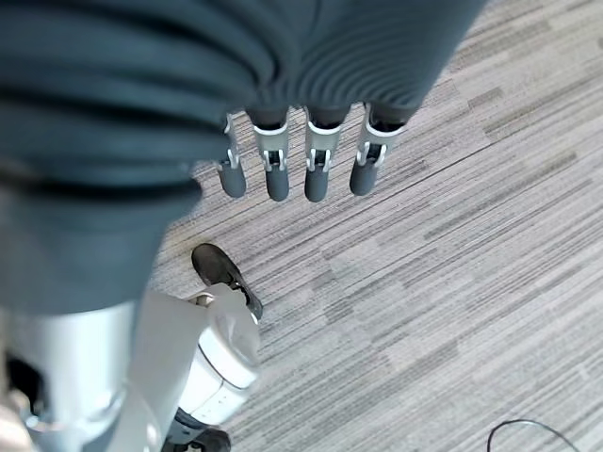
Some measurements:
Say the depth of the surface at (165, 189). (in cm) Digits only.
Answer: 6.4
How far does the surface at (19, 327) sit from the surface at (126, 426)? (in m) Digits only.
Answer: 0.123
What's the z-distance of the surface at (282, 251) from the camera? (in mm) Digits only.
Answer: 608
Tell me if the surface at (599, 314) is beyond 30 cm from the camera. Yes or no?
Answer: Yes
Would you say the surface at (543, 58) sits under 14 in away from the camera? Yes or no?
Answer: No
